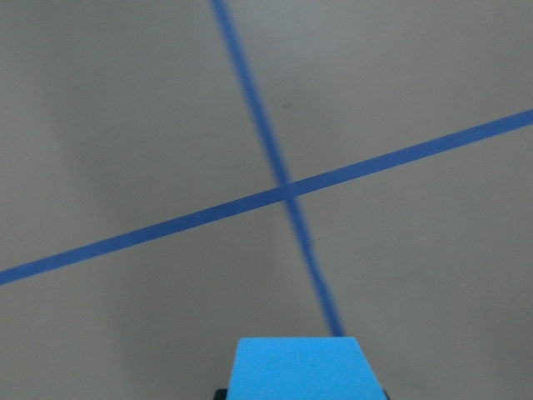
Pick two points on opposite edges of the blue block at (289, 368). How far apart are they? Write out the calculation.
True size ≈ 4.8 cm
Edge pixels: (233, 368), (371, 368)
Apparent size = 371 - 233 = 138 px
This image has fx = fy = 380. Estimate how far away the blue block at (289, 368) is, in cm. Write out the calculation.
Distance from the camera = focal length * true size / apparent size = 380 * 4.8 / 138 = 13.2 cm
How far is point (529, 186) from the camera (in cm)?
26.7
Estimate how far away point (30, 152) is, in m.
0.27
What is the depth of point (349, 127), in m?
0.27
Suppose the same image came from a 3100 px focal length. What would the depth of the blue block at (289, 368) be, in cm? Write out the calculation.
Distance from the camera = focal length * true size / apparent size = 3100 * 4.8 / 138 = 107.8 cm
